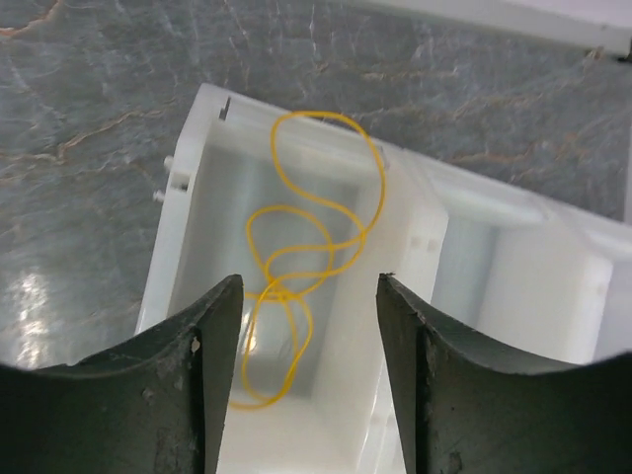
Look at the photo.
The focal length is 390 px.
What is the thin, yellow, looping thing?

A string or cord

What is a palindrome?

A palindrome is a word or phrase that reads the same forwards and backwards.

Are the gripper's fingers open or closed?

Open

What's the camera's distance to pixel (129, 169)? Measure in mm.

218

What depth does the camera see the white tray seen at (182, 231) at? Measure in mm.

157

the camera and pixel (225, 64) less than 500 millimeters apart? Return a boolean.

True

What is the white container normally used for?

Holding and organizing small items

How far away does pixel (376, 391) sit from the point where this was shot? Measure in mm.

185

